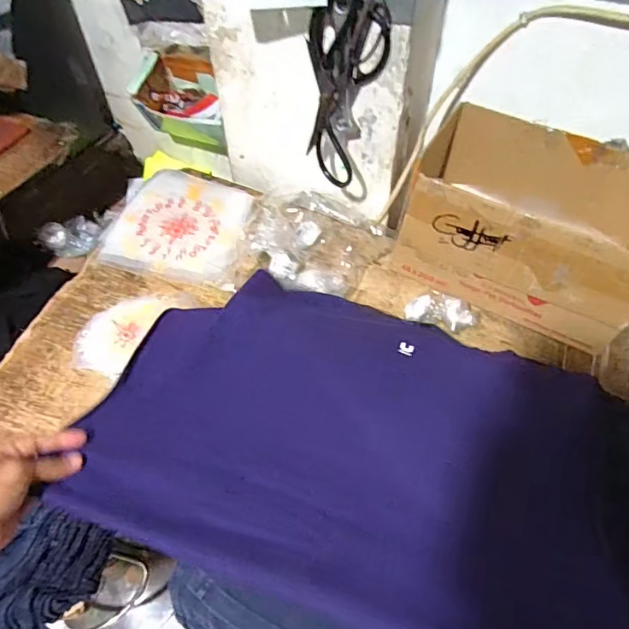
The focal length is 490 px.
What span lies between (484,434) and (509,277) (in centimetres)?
28.7

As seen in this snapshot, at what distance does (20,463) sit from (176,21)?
2.859ft

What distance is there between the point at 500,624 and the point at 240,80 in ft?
2.688

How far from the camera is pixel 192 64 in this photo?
102.0 centimetres

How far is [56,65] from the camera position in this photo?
103.1cm

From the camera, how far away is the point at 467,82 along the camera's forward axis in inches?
32.58

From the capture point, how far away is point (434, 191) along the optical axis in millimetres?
706

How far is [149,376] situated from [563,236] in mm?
549

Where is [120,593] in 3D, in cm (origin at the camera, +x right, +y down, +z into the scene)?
(-54.2, 77.9, 128.6)

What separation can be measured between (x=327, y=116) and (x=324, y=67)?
0.060 m

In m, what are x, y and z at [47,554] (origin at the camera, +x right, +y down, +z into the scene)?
(-0.392, 0.354, 0.687)

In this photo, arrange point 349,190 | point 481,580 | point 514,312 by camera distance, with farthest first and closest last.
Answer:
point 349,190 > point 514,312 > point 481,580

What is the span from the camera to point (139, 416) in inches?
20.56

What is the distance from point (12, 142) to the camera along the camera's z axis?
0.933 meters

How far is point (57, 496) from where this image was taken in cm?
44.2

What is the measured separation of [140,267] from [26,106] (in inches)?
16.99

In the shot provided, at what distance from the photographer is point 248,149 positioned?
91.7cm

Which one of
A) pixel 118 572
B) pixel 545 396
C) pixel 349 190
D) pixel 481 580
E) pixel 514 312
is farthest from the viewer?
pixel 118 572

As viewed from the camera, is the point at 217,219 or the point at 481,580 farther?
the point at 217,219

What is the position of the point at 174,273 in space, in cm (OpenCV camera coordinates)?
(-22.2, -6.1, 79.3)

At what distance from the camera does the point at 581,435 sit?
52.8 cm

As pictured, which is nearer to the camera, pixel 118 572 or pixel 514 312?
pixel 514 312

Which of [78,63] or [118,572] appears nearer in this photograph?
[78,63]
